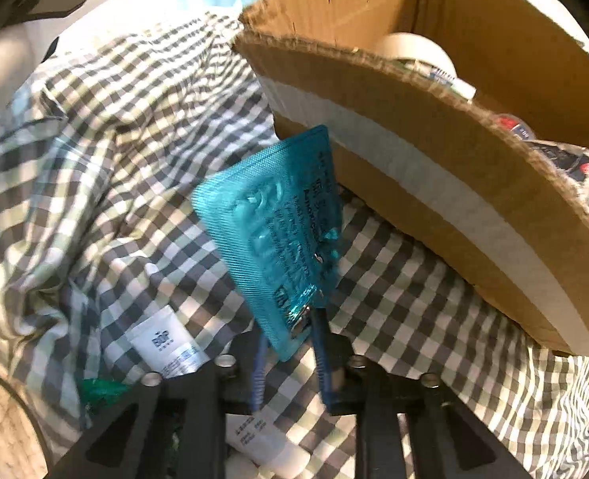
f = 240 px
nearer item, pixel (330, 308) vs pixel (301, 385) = pixel (301, 385)
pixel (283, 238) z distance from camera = 8.9cm
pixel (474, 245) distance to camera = 10.0cm
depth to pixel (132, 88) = 12.8cm
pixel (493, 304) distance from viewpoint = 12.0cm
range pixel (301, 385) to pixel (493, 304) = 13.5cm
